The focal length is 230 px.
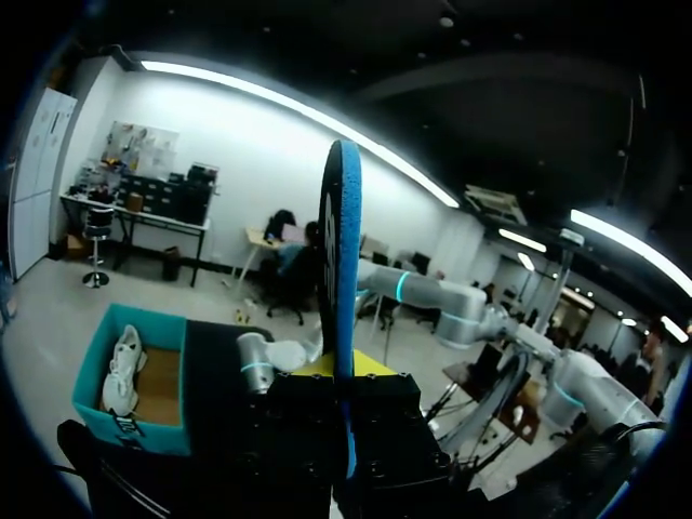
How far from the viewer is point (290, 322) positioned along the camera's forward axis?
2561mm

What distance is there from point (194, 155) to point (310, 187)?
5.551 feet

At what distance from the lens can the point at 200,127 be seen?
1.974 m

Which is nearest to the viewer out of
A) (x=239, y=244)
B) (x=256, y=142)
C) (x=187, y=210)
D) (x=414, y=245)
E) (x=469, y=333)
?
(x=469, y=333)

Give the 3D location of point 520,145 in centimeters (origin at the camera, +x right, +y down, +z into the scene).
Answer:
(236.7, -163.1, 211.2)

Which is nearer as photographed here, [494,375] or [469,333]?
[469,333]

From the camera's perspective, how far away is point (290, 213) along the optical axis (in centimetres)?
301.9

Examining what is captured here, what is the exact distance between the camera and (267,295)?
9.643ft

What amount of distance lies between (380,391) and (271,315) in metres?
2.655

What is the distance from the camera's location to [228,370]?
0.650 metres

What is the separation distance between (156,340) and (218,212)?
2.434m

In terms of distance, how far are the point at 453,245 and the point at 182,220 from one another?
16.240 feet

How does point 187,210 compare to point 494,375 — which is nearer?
point 494,375

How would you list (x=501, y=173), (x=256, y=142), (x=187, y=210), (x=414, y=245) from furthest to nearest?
1. (x=414, y=245)
2. (x=501, y=173)
3. (x=256, y=142)
4. (x=187, y=210)

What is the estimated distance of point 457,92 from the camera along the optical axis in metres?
1.876

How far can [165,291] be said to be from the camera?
1919 millimetres

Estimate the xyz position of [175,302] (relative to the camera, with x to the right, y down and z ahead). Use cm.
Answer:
(-177.7, 38.5, 186.7)

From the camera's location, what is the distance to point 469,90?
5.652 ft

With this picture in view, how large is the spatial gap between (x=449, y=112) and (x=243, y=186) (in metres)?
2.932

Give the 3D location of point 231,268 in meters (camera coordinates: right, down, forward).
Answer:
(-1.616, 0.049, 2.934)

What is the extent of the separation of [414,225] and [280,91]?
3.390 metres

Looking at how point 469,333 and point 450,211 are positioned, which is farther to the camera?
point 450,211

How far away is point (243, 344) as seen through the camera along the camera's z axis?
0.598 meters
